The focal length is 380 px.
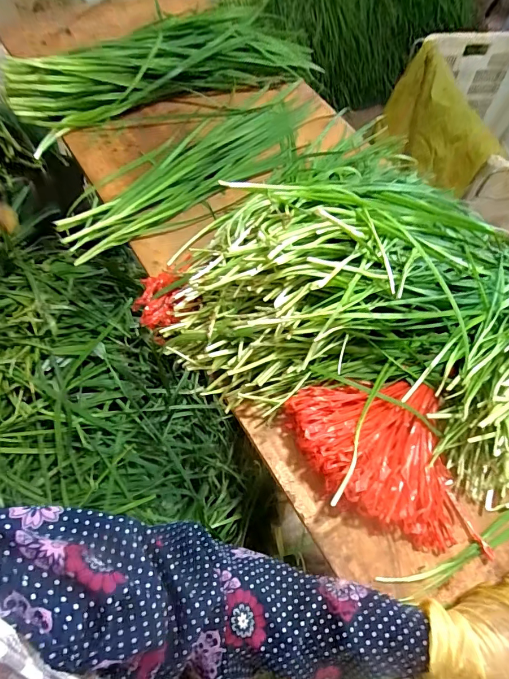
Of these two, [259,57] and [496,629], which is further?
[259,57]

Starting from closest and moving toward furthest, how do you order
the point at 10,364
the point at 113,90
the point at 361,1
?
the point at 10,364 → the point at 113,90 → the point at 361,1

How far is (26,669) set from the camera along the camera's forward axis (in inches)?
6.53

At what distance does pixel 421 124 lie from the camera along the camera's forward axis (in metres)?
1.449

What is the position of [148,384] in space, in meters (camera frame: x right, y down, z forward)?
(-0.210, 0.095, 0.761)

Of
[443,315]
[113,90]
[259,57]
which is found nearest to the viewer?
[443,315]

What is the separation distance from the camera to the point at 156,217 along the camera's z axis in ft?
1.938

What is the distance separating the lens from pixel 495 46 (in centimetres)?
156.3

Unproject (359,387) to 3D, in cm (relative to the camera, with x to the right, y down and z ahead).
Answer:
(12.2, 5.8, 44.2)

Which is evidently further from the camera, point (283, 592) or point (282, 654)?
point (283, 592)

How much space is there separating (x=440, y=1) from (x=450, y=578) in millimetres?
2603

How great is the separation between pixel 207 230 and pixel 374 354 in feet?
0.989

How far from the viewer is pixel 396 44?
2012 millimetres

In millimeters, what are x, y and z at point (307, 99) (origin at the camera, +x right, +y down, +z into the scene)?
(100, -447, 773)

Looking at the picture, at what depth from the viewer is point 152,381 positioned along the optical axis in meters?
0.780

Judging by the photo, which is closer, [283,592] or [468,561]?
[283,592]

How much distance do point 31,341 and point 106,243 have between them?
0.204m

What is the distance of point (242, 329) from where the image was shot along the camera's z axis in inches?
16.43

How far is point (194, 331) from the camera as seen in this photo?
439mm

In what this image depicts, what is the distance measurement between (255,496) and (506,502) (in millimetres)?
549

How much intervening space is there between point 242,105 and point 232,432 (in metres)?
0.684

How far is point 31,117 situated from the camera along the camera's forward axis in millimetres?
663

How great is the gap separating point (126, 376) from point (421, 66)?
1.510m
